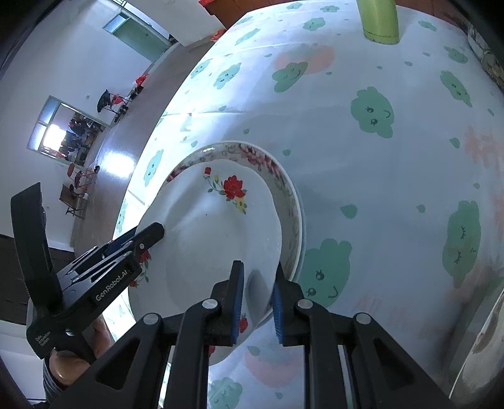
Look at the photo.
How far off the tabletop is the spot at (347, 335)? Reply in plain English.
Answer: Relative to the tabletop, the height of the spot at (347, 335) is 3.0 in.
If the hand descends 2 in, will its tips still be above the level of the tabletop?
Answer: no
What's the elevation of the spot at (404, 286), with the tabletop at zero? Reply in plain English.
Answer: Relative to the tabletop, the height of the spot at (404, 286) is 0.0 in.
